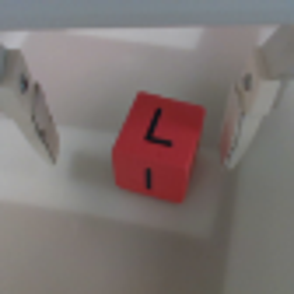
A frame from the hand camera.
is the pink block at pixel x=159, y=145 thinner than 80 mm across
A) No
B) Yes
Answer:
B)
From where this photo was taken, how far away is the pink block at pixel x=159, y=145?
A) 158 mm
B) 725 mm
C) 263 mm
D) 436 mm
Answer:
A)
